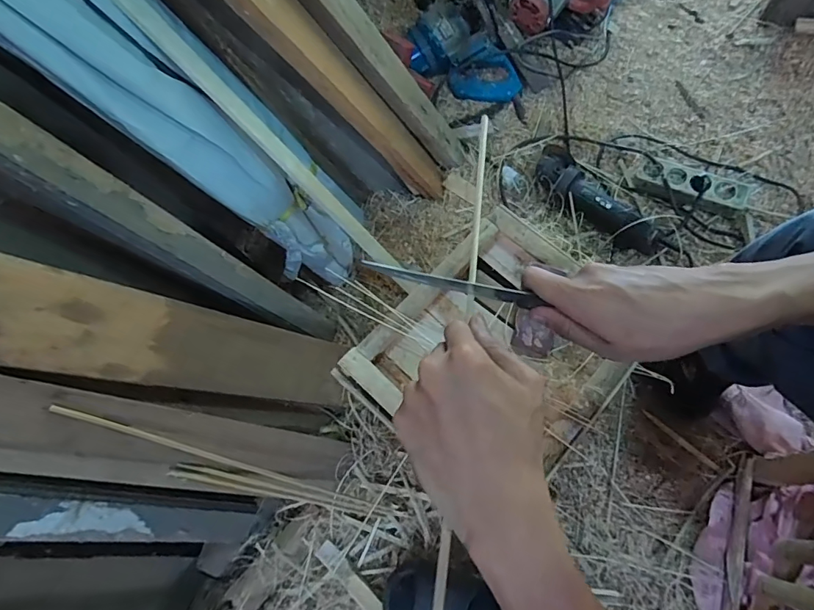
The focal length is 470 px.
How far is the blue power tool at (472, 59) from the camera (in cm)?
99.1
